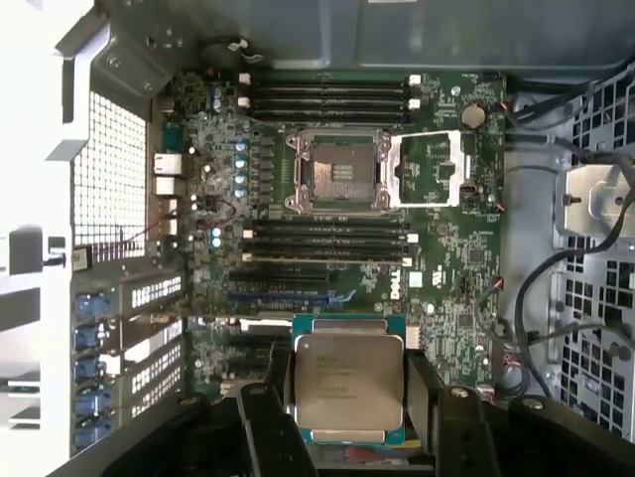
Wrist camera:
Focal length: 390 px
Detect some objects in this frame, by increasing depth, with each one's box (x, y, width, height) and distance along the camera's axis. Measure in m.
- metal CPU socket: [295, 333, 109, 109], 0.154 m
- black cable: [198, 36, 66, 28], 0.306 m
- metal CPU socket: [284, 128, 106, 89], 0.354 m
- green computer motherboard: [164, 71, 342, 322], 0.354 m
- black cable: [473, 280, 58, 119], 0.355 m
- black cable: [473, 285, 162, 66], 0.357 m
- black cable: [507, 76, 72, 19], 0.362 m
- black cable: [506, 83, 90, 49], 0.362 m
- black cable: [507, 84, 81, 41], 0.362 m
- black cable: [505, 132, 91, 27], 0.364 m

